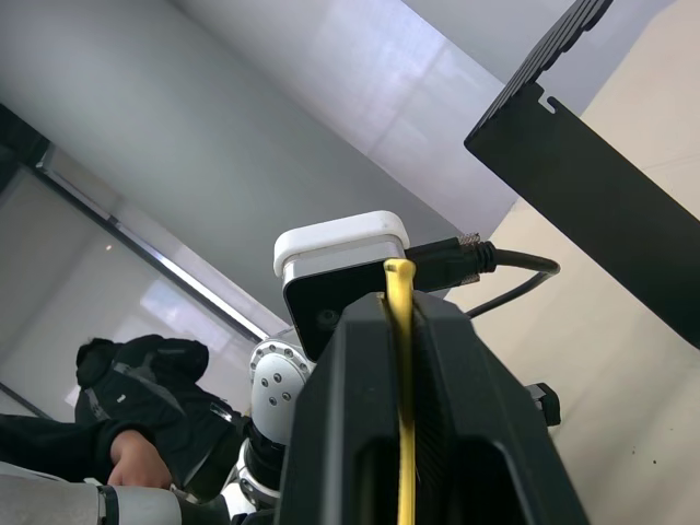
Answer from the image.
How far is the point at (x=255, y=411) to the point at (x=424, y=273)? Give it in m. No need to be exact. Answer: Around 0.17 m.
Seen from the camera, which is farther off, the point at (x=567, y=422) or the point at (x=385, y=237)? Answer: The point at (x=567, y=422).
Nearer to camera: the point at (x=256, y=447), or the point at (x=655, y=504)? Answer: The point at (x=655, y=504).
